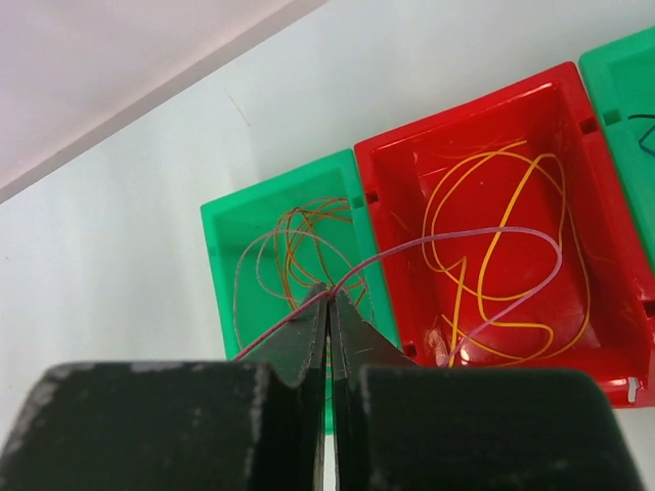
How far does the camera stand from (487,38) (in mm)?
287

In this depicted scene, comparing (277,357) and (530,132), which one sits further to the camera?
(530,132)

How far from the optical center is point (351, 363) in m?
0.077

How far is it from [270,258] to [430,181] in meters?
0.139

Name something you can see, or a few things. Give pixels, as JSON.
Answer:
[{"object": "pink-red cable", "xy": [547, 237]}]

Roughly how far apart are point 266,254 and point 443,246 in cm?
13.8

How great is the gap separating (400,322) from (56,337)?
44.4cm

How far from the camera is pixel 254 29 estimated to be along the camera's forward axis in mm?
377

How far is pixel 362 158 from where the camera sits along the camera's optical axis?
23.6cm

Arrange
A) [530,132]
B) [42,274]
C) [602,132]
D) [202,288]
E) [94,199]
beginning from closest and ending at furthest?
[602,132], [530,132], [202,288], [94,199], [42,274]

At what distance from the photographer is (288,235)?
1.084 feet

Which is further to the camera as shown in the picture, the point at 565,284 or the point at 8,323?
the point at 8,323

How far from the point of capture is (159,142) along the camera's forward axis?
0.419 metres

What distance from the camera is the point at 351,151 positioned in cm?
24.1

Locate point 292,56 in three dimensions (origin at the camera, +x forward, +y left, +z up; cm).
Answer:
(35.6, 3.6, 17.1)

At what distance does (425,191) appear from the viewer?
29.2cm

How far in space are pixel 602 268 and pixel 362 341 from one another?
0.190m

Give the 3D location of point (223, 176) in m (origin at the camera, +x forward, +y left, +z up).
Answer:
(0.380, 0.103, 0.068)
